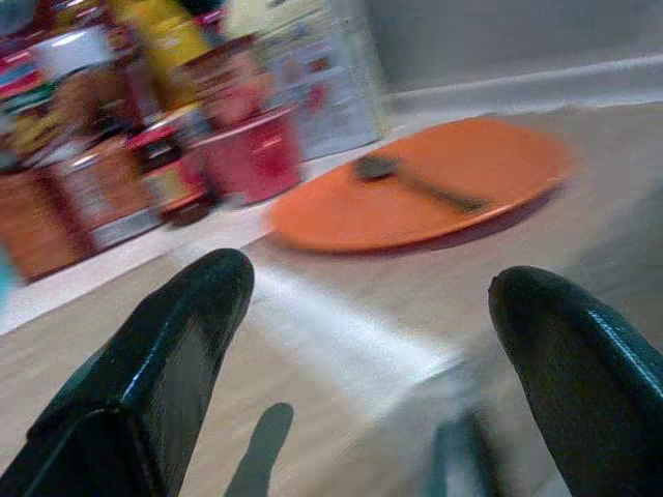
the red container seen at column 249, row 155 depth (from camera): 0.425 m
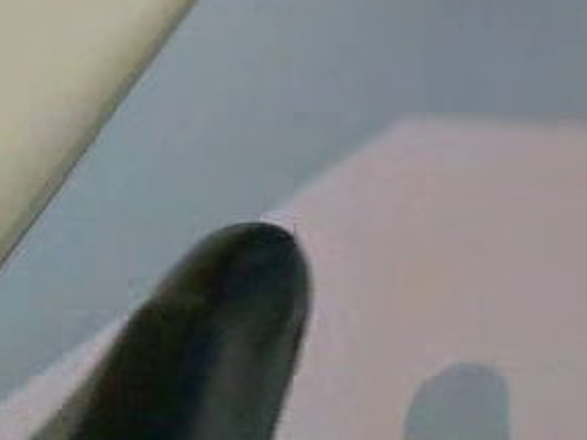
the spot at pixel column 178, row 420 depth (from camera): 0.069 m
